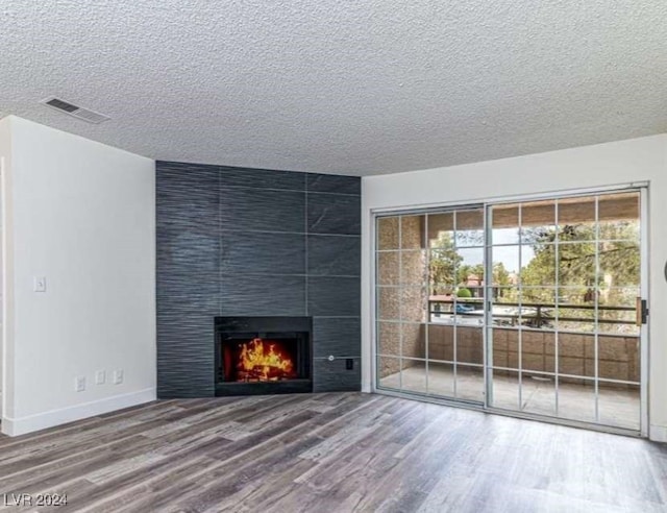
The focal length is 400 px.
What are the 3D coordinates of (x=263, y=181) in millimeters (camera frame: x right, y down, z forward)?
(-764, -809, 4359)

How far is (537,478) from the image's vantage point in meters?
2.55

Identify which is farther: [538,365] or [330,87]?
[538,365]

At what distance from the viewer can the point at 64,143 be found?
134 inches

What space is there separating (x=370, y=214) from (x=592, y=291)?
230 centimetres

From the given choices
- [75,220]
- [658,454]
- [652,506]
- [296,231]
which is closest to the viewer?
[652,506]

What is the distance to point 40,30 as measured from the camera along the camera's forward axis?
1.91 metres

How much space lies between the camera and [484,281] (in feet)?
13.2

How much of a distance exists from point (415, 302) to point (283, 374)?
1667 millimetres

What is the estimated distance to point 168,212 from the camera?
4152 millimetres

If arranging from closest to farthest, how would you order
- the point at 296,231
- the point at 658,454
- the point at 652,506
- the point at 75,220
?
1. the point at 652,506
2. the point at 658,454
3. the point at 75,220
4. the point at 296,231

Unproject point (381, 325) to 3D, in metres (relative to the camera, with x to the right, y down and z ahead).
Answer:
(0.56, 0.80, 4.64)

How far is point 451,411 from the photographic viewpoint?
3873mm

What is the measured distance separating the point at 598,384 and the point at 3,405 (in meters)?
4.98

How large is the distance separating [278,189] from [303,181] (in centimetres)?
29

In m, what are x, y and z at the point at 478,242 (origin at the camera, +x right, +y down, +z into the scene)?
(1.48, -0.14, 4.08)

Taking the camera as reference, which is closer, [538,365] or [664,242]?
[664,242]

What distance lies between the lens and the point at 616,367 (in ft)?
11.7

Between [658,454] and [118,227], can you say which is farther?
[118,227]

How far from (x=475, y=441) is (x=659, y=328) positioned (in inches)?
68.4

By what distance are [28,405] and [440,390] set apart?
373 centimetres

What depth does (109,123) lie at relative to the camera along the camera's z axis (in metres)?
3.12

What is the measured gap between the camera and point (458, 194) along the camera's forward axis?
4098mm
